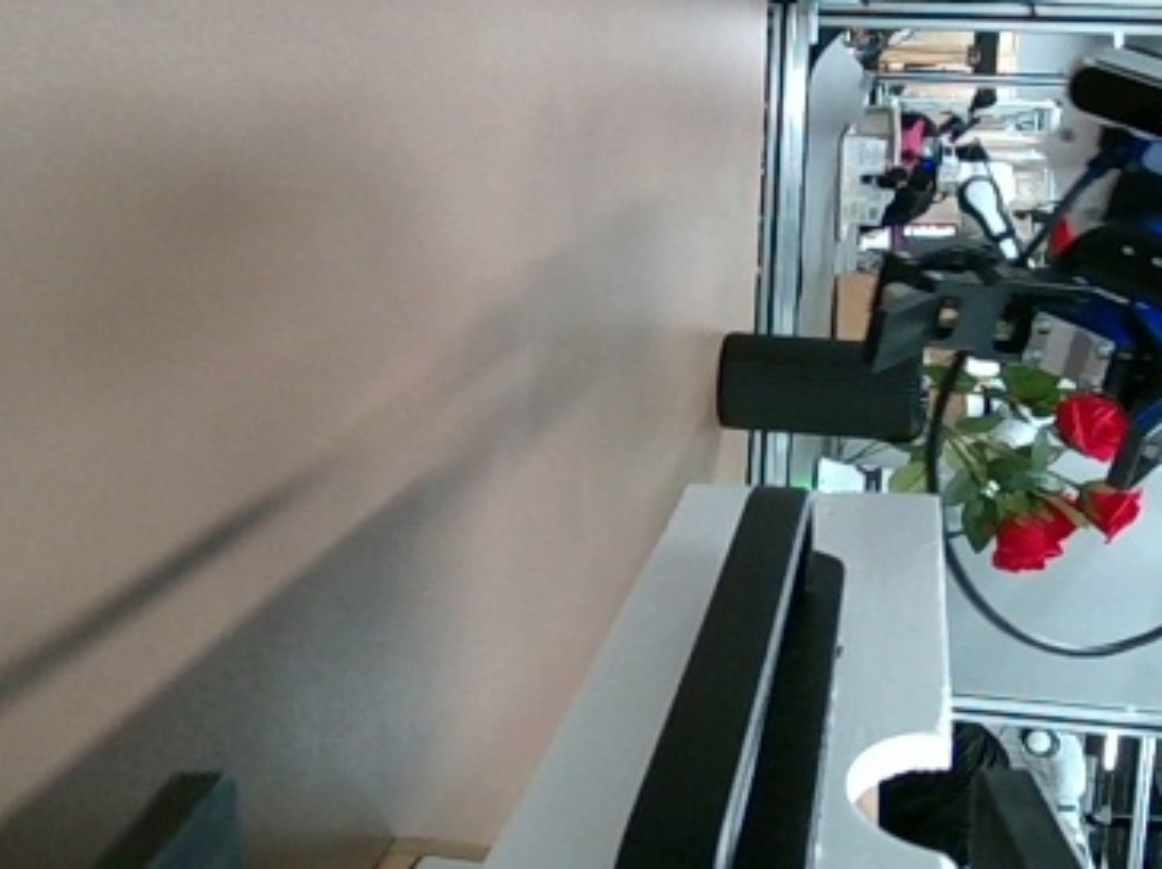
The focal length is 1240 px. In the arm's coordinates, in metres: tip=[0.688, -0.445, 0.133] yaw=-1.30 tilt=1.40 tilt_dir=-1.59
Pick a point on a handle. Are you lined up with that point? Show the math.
Handle: pixel (711, 829)
Spot straight below the gripper: (610, 795)
Gap right in the image ≈ -0.003 m
Gap up in the image ≈ -0.001 m
Image right, in the arm's axes = (cos(yaw), sin(yaw)) = (cos(-1.30), sin(-1.30)) = (0.267, -0.964)
Image up, in the arm's axes = (-sin(yaw), cos(yaw)) = (0.964, 0.267)
Move = gap right × image right + gap up × image up = -0.003 × (0.267, -0.964) + (-0.001) × (0.964, 0.267) = (-0.002, 0.003) m
Target = tip + move = (0.688, -0.445) + (-0.002, 0.003) = (0.686, -0.442) m
Length of the move = √((-0.002)² + 0.003²) = 0.004 m
Lined up (within 0.02 m)? 0.004 < 0.02, so yes
